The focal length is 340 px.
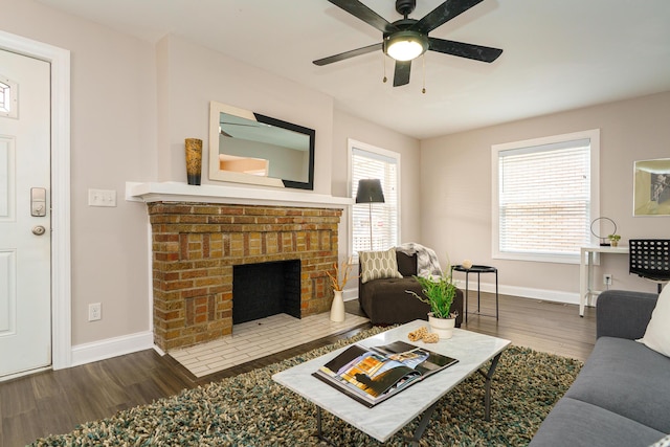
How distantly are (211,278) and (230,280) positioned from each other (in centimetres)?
18

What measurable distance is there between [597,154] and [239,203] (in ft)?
14.3

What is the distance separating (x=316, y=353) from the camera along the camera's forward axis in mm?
2615

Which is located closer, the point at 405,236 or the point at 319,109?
the point at 319,109

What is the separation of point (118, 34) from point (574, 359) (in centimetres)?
427

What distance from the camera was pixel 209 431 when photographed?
1.64m

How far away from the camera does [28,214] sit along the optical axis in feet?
7.66

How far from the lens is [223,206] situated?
2945 millimetres

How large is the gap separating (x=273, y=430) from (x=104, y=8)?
9.66ft

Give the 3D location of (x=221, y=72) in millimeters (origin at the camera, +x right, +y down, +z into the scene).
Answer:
(-1008, -1337, 3016)

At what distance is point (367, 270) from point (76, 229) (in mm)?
2620

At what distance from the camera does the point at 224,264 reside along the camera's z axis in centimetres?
298

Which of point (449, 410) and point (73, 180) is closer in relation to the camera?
point (449, 410)

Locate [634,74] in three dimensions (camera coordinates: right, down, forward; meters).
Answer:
(3.00, -1.48, 3.39)

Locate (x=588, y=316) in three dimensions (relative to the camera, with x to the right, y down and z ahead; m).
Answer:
(2.80, 1.03, 3.75)

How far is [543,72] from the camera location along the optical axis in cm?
333

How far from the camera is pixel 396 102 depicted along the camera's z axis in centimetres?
412

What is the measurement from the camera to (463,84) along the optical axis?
3.58 meters

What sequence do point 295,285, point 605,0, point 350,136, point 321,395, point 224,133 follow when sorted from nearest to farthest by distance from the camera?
point 321,395 < point 605,0 < point 224,133 < point 295,285 < point 350,136

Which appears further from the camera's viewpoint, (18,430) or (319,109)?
(319,109)

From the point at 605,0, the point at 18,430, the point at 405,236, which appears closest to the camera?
the point at 18,430

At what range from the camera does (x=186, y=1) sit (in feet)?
7.57

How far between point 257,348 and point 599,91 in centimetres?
450
